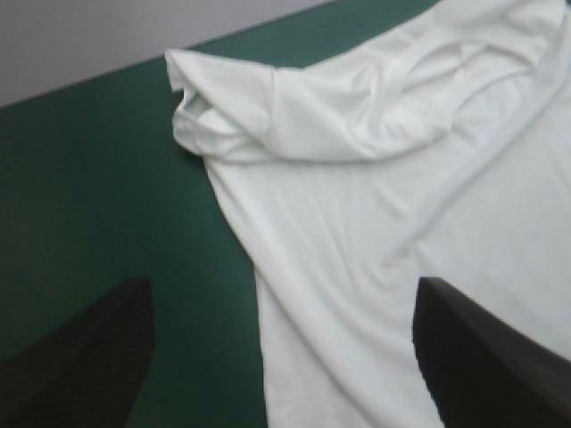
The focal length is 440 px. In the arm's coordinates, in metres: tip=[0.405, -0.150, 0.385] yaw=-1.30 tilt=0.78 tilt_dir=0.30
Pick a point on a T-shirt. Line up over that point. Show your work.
T-shirt: at (401, 160)
Where the gripper would land: (297, 364)
Error right in the picture ~ 0.120 m
Error up in the picture ~ 0.199 m
Picture right, in the arm's axes = (cos(yaw), sin(yaw)) = (cos(-1.30), sin(-1.30)) = (0.267, -0.964)
Picture up, in the arm's axes = (-sin(yaw), cos(yaw)) = (0.964, 0.267)
Move = error right * picture right + error up * picture up = 0.120 * (0.267, -0.964) + 0.199 * (0.964, 0.267) = (0.224, -0.063) m
Target = tip + move = (0.405, -0.150) + (0.224, -0.063) = (0.629, -0.213) m
Distance to move = sqrt(0.224**2 + (-0.063)**2) = 0.233 m
Already lined up (within 0.02 m)? 0.233 >= 0.02, so no
